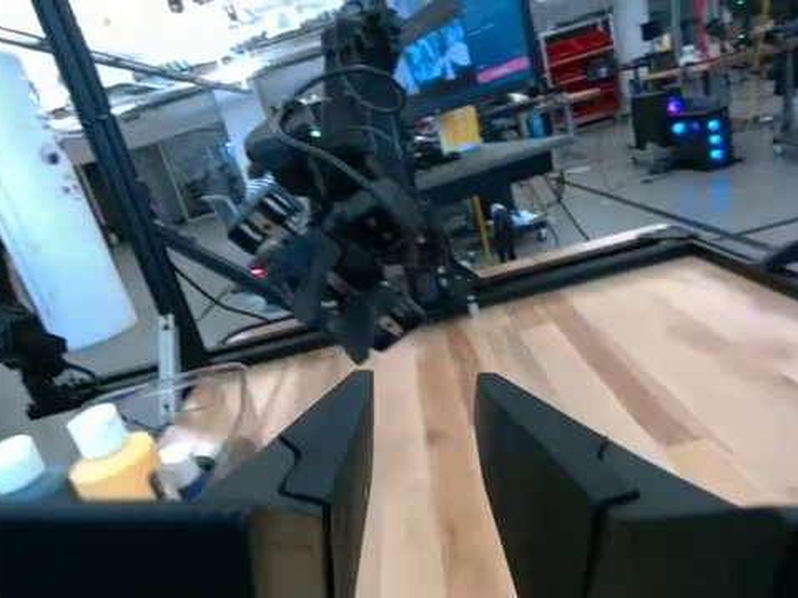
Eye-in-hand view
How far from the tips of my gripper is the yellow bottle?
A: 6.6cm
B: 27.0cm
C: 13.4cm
B
